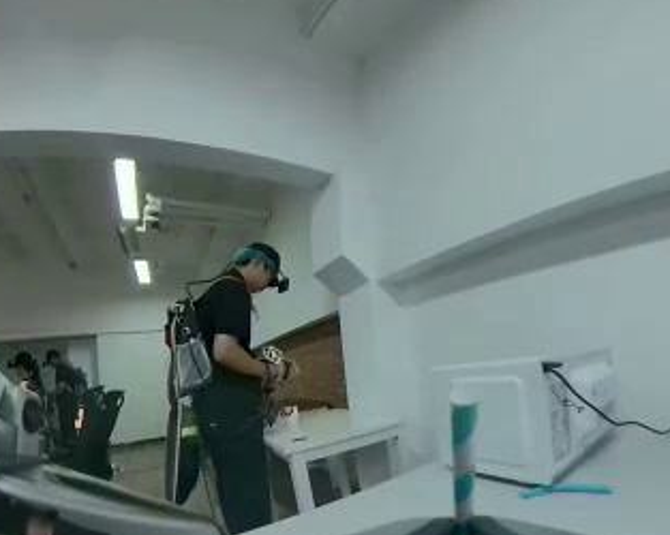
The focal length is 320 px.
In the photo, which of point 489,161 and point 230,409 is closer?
point 489,161

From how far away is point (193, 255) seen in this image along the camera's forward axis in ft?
18.843

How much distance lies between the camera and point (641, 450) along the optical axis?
16.47 inches

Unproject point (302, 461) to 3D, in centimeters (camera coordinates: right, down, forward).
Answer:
(-16.3, 70.8, 111.7)

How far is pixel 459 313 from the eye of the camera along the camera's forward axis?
4.604ft

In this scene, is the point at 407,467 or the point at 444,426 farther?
the point at 407,467

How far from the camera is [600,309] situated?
81.2 cm

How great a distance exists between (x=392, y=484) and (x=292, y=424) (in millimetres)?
1085

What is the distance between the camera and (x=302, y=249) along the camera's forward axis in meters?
2.968

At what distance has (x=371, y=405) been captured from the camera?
166.9 cm

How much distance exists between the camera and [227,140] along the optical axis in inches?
71.52

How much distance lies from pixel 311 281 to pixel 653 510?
2618mm

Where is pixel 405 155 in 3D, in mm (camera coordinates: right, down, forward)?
(334, -588, 1683)

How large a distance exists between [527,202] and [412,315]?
90.0 centimetres

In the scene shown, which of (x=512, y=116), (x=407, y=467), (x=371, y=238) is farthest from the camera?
(x=371, y=238)

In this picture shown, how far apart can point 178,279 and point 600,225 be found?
21.825ft

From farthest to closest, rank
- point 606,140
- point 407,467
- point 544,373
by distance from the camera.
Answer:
1. point 407,467
2. point 606,140
3. point 544,373

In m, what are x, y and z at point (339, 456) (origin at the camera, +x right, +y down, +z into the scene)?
(-0.039, 1.226, 1.943)

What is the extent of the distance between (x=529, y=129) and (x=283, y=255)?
104.73 inches

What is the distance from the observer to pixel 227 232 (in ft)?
15.923

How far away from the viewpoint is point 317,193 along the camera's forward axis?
84.44 inches

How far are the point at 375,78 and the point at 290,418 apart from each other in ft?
6.905
